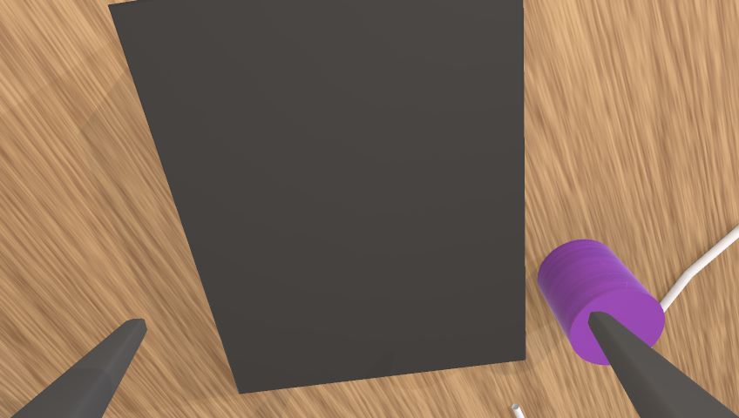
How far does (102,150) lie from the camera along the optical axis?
0.224 meters

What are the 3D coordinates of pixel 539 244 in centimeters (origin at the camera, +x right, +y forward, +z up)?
(8.5, 24.9, -1.8)

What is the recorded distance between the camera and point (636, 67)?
21.3cm

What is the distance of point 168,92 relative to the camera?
0.151 m

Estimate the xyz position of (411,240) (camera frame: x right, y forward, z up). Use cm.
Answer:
(1.5, 17.5, -1.1)

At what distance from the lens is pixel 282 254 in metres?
0.176

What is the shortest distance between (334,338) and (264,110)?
9.1cm

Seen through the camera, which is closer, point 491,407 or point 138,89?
point 138,89

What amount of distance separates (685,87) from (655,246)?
3.14 inches

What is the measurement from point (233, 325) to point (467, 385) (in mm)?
158

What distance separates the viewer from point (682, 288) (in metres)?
0.257

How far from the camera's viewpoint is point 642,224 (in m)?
0.245

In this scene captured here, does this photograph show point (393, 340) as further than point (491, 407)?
No

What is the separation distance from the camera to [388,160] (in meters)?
0.162

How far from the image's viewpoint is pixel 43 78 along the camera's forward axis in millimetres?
211

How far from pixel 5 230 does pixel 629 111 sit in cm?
29.6

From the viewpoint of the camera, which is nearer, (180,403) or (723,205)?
(723,205)
